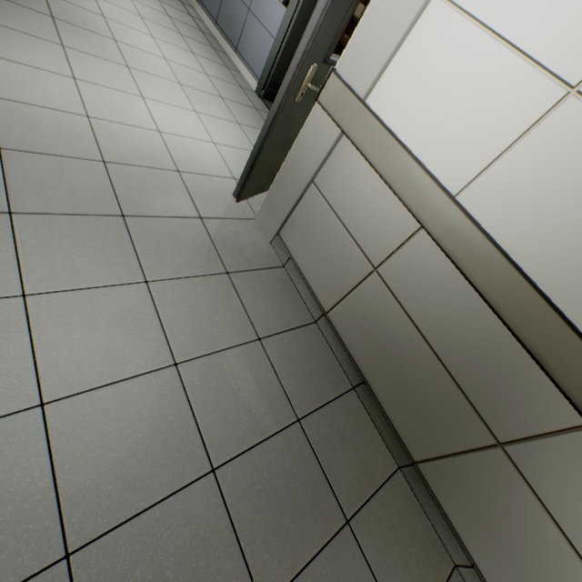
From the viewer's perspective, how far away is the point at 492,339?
128 cm

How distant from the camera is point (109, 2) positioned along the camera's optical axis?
3.45 m

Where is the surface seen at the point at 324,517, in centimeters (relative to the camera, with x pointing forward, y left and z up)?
(135, -15, -105)

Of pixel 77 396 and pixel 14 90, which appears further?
pixel 14 90

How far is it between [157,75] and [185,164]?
145 cm

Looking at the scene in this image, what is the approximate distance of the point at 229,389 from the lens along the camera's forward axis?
148 centimetres

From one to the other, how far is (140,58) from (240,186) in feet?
6.88

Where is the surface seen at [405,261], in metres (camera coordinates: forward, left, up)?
(1.53, -0.60, 0.16)

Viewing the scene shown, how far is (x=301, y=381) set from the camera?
1721 millimetres

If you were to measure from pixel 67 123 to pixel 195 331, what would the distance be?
1752 millimetres

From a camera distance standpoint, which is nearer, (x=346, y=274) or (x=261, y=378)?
(x=261, y=378)

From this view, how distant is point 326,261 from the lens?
6.33ft

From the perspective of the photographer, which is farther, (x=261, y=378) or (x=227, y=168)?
(x=227, y=168)

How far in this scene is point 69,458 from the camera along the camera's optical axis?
3.44ft

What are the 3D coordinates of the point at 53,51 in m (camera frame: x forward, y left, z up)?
(2.37, 1.94, 1.95)

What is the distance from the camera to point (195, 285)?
174 cm

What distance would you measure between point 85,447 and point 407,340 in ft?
4.98

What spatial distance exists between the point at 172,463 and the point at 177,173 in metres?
1.98

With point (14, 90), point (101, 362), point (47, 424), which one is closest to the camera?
point (47, 424)

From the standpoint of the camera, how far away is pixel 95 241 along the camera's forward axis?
1589mm

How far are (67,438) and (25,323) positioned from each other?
520 millimetres

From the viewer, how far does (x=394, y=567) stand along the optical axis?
1.38m

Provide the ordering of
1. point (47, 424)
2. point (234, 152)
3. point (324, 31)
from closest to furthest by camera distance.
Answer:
point (47, 424)
point (324, 31)
point (234, 152)
